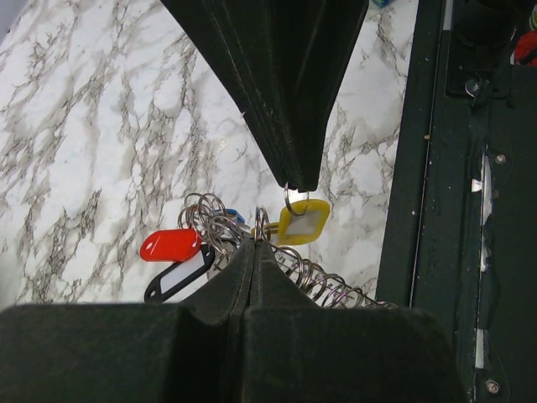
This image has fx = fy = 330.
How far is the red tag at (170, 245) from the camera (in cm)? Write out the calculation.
True span ≈ 1.8 cm
Endpoints: (170, 230), (170, 261)
Span in the image = 261 − 230 = 31 px
Distance = focal length × true span / span in the image = 330 × 1.8 / 31 = 19.2 cm
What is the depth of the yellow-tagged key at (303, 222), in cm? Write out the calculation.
True span ≈ 2.2 cm
Endpoints: (279, 222), (325, 222)
Span in the image = 325 − 279 = 46 px
Distance = focal length × true span / span in the image = 330 × 2.2 / 46 = 15.8 cm
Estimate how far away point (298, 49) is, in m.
0.108
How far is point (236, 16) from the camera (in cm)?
9.2
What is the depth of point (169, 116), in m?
0.475
